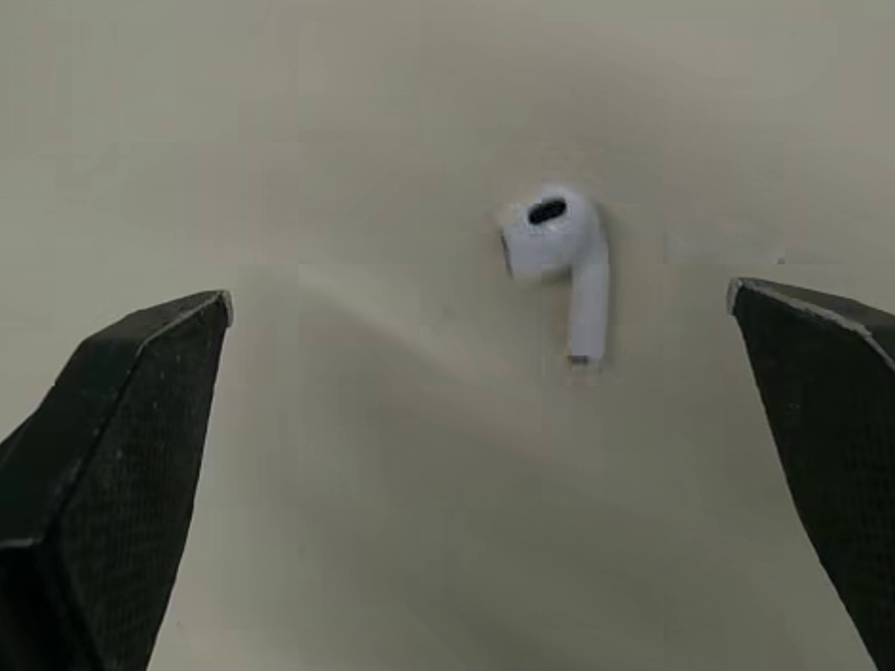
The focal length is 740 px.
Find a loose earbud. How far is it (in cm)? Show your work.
Location: (557, 251)
Edge pixels: (512, 274), (609, 274)
Apparent span = 609 - 512 = 97 px
True span ≈ 1.7 cm
Distance from the camera = focal length × true span / apparent span = 740 × 1.7 / 97 = 13.0 cm
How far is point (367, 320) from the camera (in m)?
0.131
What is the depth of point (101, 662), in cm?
6.1
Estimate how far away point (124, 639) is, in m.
0.065
